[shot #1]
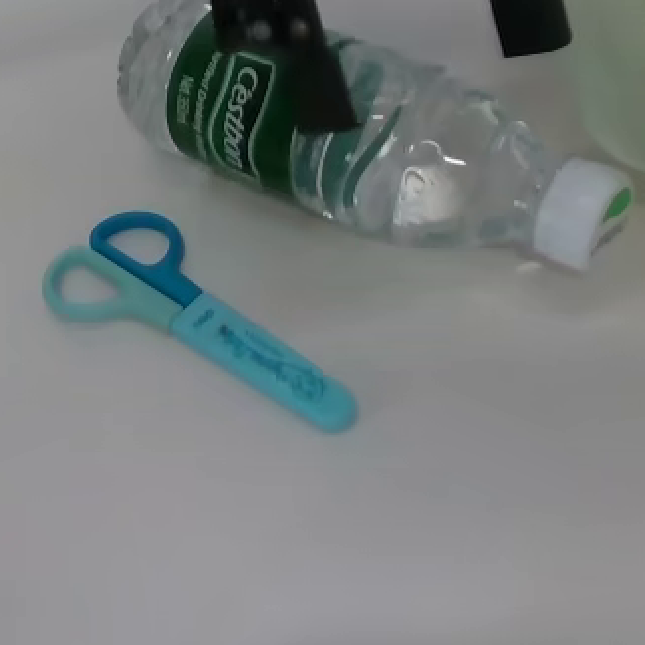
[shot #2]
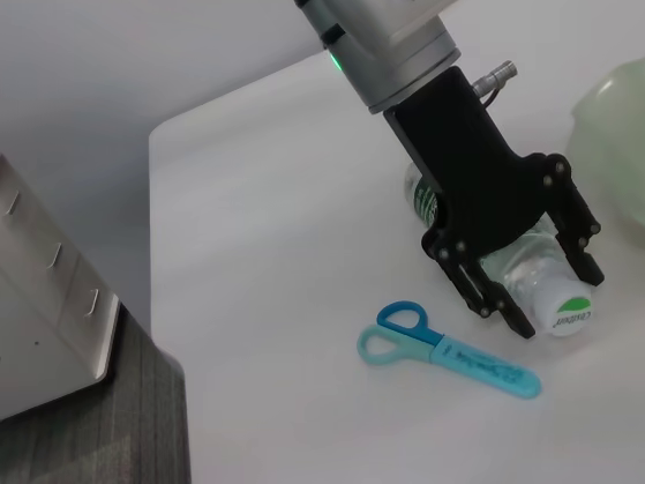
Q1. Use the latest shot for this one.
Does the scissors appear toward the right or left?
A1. right

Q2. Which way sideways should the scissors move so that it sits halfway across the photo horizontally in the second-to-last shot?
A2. right

